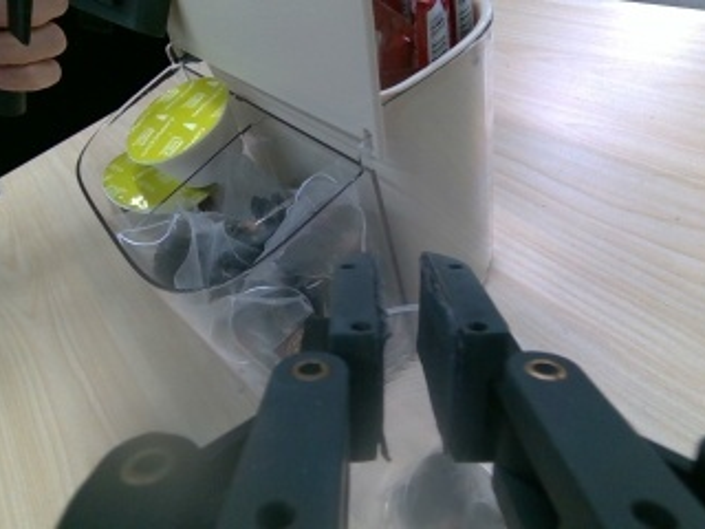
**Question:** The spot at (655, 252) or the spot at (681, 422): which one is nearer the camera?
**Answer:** spot at (681, 422)

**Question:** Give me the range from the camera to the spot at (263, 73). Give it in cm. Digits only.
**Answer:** 17.6

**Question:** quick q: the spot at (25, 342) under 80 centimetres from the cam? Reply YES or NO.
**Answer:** YES

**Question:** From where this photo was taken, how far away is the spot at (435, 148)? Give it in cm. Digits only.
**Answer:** 16.5

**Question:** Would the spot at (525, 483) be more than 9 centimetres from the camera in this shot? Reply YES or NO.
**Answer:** NO

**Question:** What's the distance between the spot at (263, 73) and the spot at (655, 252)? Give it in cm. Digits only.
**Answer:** 21.0

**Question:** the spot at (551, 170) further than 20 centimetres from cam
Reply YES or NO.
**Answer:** YES

